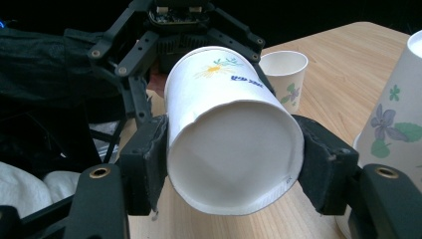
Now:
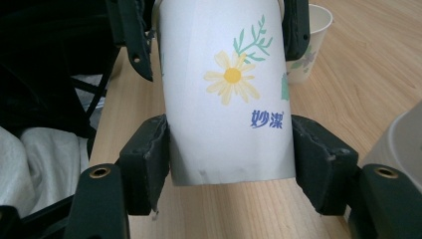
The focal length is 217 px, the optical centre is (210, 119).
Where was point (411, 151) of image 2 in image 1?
[366, 155]
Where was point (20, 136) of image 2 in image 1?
[43, 179]
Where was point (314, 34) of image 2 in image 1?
[295, 73]
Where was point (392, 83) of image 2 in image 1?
[370, 108]
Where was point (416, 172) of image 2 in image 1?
hidden
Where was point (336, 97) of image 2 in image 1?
[324, 124]
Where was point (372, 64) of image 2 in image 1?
[352, 94]
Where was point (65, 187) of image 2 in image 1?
hidden
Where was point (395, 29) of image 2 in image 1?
[367, 64]
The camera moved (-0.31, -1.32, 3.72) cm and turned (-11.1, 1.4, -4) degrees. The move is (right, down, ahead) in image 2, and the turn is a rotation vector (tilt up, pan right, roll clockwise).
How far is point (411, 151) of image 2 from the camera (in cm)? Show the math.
Match in image 1: (366, 155)
Lens distortion: small
Without the rotation = (366, 155) rotated by (11.1, -1.4, 4) degrees = (354, 123)
Disparity in x = 354 - 411 = -57 px
Pixels from centre = 354 - 210 = 144 px
Depth = (focal length * move right - pixels from centre * move ahead) / disparity = (217 * (-0.31) - 144 * 3.72) / (-57) = (-67.27 - 535.68) / (-57) = -602.95 / (-57) = 10.6 cm
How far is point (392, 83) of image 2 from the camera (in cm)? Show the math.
Match in image 1: (370, 108)
Lens distortion: small
Without the rotation = (370, 108) rotated by (11.1, -1.4, 4) degrees = (367, 77)
Disparity in x = 367 - 392 = -25 px
Pixels from centre = 367 - 210 = 157 px
Depth = (focal length * move right - pixels from centre * move ahead) / disparity = (217 * (-0.31) - 157 * 3.72) / (-25) = (-67.27 - 584.04) / (-25) = -651.31 / (-25) = 26.1 cm
